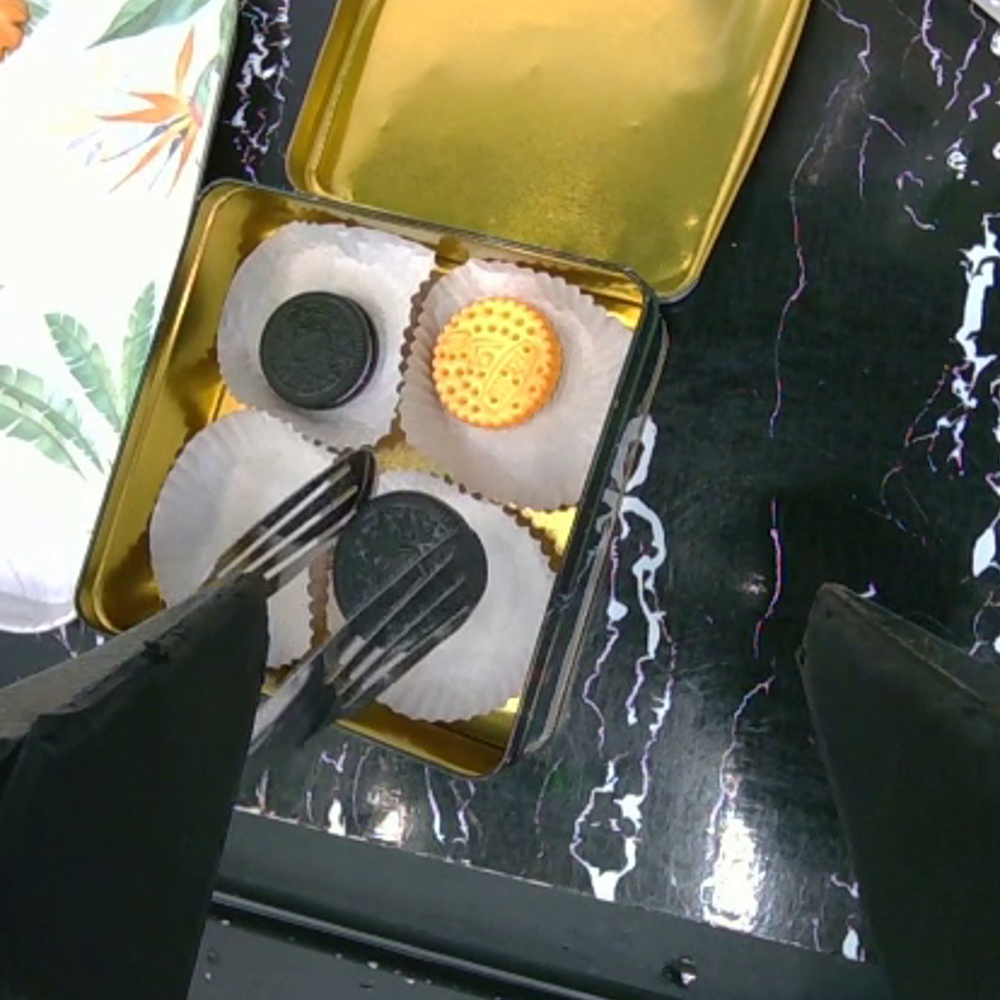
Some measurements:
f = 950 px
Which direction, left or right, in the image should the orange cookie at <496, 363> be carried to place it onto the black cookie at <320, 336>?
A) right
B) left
B) left
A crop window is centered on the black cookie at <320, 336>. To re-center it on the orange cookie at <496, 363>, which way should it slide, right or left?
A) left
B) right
B) right
